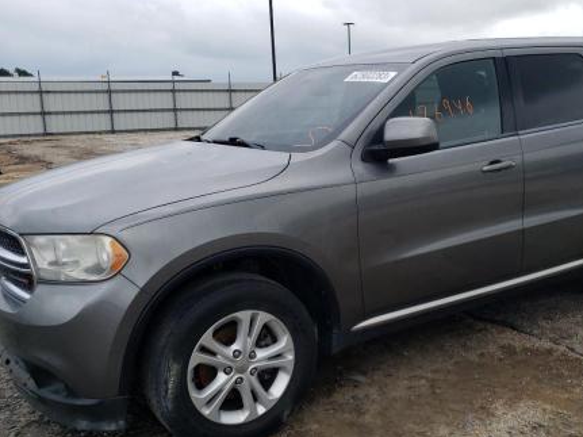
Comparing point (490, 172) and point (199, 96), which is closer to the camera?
point (490, 172)

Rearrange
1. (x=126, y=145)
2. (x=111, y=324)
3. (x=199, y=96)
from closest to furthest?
(x=111, y=324) → (x=126, y=145) → (x=199, y=96)

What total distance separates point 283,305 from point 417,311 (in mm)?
863

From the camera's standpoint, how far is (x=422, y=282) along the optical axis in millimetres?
3454

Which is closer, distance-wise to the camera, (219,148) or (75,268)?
(75,268)

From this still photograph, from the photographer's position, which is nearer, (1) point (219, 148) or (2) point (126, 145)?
(1) point (219, 148)

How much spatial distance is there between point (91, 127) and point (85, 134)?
0.49m

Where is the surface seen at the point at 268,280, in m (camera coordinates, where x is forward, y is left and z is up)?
(2.99, 0.10, -0.27)

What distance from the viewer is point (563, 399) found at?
3269 millimetres

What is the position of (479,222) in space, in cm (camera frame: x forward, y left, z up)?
(362, -102, -2)

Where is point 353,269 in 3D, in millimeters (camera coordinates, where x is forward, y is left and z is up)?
(3214, -296, -244)

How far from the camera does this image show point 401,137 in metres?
3.17

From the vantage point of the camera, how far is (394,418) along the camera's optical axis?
10.5 feet

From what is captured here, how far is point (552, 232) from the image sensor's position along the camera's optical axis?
393 cm

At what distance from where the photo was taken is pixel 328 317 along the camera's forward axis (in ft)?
10.7

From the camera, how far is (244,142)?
3731mm

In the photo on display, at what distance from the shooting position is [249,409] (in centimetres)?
297

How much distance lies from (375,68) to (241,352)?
178 centimetres

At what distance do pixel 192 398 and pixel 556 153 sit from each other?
251cm

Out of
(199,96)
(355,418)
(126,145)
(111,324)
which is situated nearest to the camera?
(111,324)

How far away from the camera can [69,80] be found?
29.1 m

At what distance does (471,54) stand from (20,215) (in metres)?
2.49

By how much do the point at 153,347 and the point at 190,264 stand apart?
36 cm
